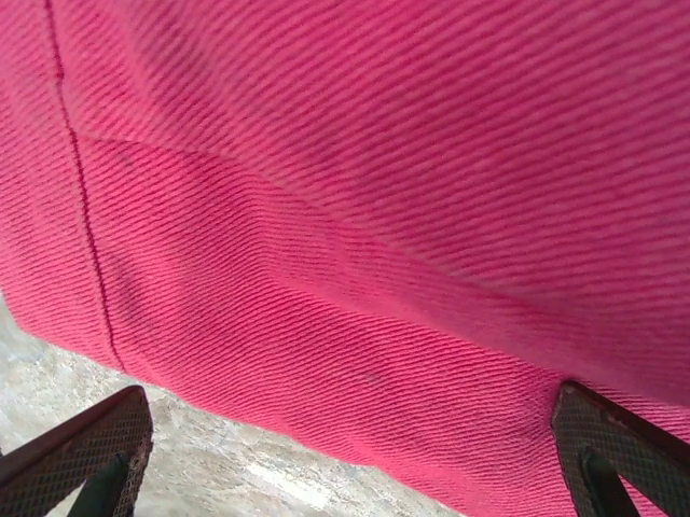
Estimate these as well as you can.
<question>What distance separates the long pants near 377,194 from the camera? A rough figure will do. Tell me briefly.</question>
<answer>The depth at the long pants near 377,194 is 7 cm.</answer>
<question>How far from the camera would you say pixel 97,17 is? A rough figure will do. Answer in a sentence.</question>
<answer>Seen from the camera, pixel 97,17 lies at a depth of 8 cm.</answer>
<question>depth from camera for pixel 257,93
A rough figure will do. Tell me briefly.</question>
<answer>Looking through the camera, pixel 257,93 is about 7 cm away.</answer>
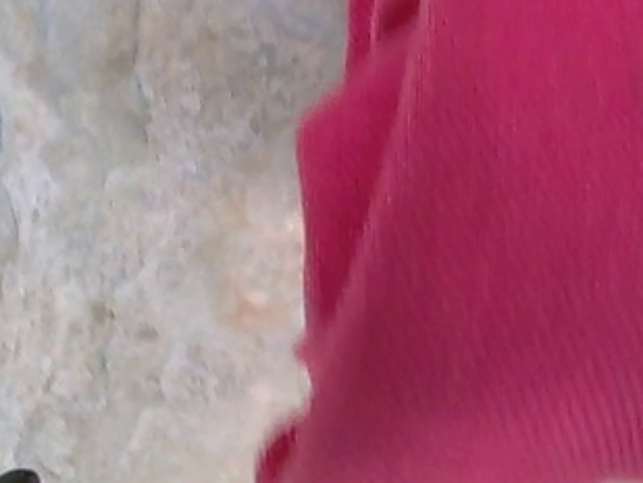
<question>What distance separates pixel 229,119 from the camera? A rough figure will do. Tell me briefly.</question>
<answer>The depth at pixel 229,119 is 20 cm.</answer>
<question>How far from the camera would you say pixel 227,273 is? A rough figure will do. Answer in a sentence.</question>
<answer>Seen from the camera, pixel 227,273 lies at a depth of 22 cm.</answer>
<question>depth from camera for pixel 100,344
A rough figure will do. Tell me briefly.</question>
<answer>Looking through the camera, pixel 100,344 is about 23 cm away.</answer>
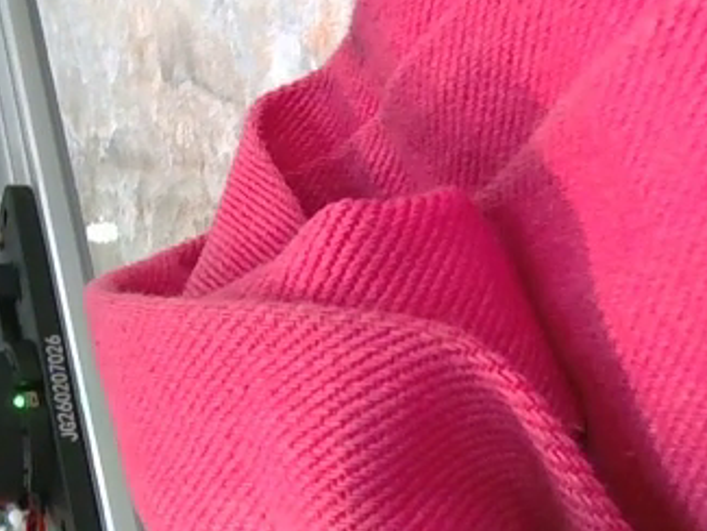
<question>What distance separates the black module near 51,458 from the camera? A rough figure will do. Tell me briefly.</question>
<answer>The depth at the black module near 51,458 is 33 cm.</answer>
<question>How far from the camera would you say pixel 655,11 is? A rough figure will do. Answer in a sentence.</question>
<answer>Seen from the camera, pixel 655,11 lies at a depth of 8 cm.</answer>
<question>depth from camera for pixel 131,307
A rough figure will do. Tell me briefly.</question>
<answer>Looking through the camera, pixel 131,307 is about 11 cm away.</answer>
